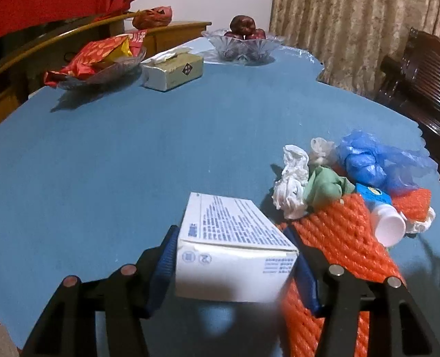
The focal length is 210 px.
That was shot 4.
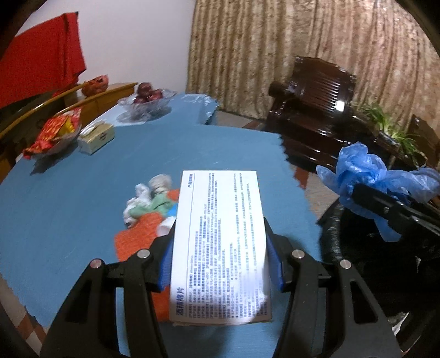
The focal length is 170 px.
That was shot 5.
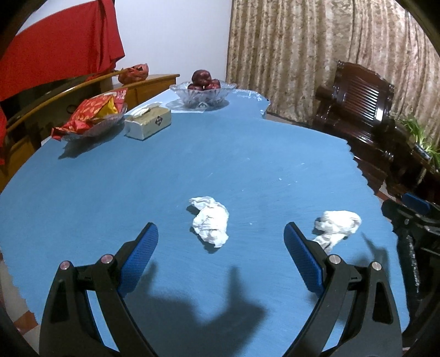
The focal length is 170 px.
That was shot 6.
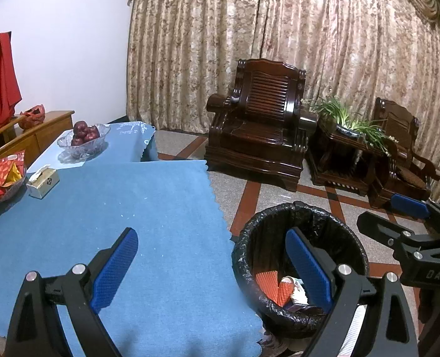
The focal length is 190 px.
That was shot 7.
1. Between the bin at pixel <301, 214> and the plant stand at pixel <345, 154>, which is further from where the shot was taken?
My answer is the plant stand.
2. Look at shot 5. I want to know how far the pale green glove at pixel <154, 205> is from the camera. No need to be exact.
27 cm or so.
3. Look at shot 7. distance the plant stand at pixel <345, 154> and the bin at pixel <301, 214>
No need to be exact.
roughly 176 cm
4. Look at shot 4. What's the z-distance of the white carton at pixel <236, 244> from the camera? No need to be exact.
The camera is 9 cm from the white carton at pixel <236, 244>.
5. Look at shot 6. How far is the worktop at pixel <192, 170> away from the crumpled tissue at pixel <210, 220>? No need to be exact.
Around 14 cm, point to point.
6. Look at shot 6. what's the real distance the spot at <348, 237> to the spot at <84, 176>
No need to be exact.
About 54 cm, straight-line.
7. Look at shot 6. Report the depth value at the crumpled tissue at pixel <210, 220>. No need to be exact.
Looks like 20 cm.
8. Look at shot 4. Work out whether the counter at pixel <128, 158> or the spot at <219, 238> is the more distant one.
The counter at pixel <128, 158> is the more distant one.
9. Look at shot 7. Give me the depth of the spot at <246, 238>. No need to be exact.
Somewhere near 40 cm.
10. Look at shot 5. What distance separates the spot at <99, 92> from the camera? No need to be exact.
That's 96 cm.
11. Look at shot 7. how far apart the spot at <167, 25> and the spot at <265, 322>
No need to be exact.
I'd say 269 cm.
